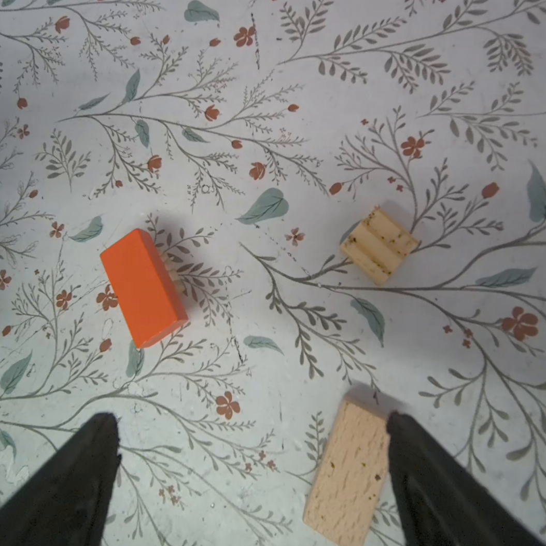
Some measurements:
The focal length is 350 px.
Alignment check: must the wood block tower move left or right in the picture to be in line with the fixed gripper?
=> right
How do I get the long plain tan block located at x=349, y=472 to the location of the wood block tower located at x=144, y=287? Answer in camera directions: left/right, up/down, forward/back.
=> 11.0 centimeters to the left / 8.2 centimeters up / 2.9 centimeters forward
